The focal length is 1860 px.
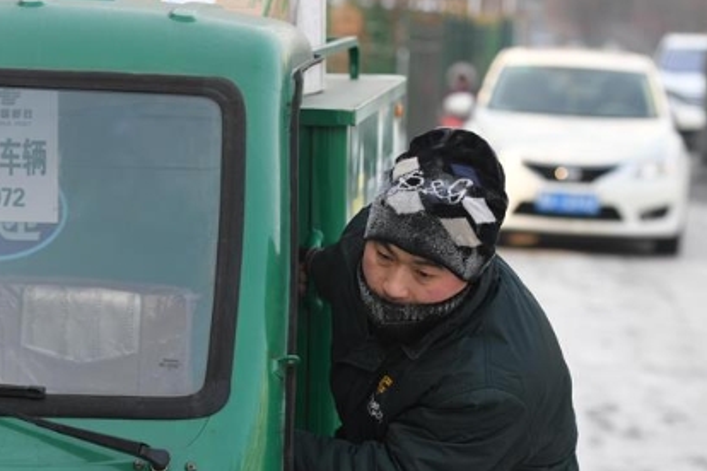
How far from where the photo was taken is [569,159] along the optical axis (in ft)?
52.0

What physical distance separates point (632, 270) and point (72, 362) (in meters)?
12.1

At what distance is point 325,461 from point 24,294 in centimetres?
69

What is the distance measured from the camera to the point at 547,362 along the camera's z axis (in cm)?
371

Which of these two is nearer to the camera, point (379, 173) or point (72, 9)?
point (72, 9)

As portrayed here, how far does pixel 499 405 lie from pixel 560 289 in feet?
34.8

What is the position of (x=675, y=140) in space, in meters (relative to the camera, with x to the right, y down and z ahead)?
(2.86, -0.84, 16.44)

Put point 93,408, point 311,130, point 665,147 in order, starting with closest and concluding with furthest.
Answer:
point 93,408
point 311,130
point 665,147

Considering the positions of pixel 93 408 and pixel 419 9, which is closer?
pixel 93 408

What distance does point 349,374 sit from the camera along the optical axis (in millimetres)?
3798

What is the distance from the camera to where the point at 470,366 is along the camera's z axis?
3598 mm

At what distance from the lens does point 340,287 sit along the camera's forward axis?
3860 mm

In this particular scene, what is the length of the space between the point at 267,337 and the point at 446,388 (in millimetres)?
362

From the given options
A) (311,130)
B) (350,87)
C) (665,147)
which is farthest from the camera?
(665,147)

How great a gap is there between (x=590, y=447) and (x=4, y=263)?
573 cm

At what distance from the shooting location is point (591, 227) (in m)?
16.1

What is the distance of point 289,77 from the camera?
3761 mm

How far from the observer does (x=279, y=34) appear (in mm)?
3833

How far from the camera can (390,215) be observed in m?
3.62

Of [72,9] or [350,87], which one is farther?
[350,87]

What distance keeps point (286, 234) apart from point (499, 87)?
45.1ft

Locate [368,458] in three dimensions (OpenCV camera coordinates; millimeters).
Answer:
(28, 435, 3612)

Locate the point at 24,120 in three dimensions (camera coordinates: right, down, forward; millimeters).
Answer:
(-654, -229, 3718)
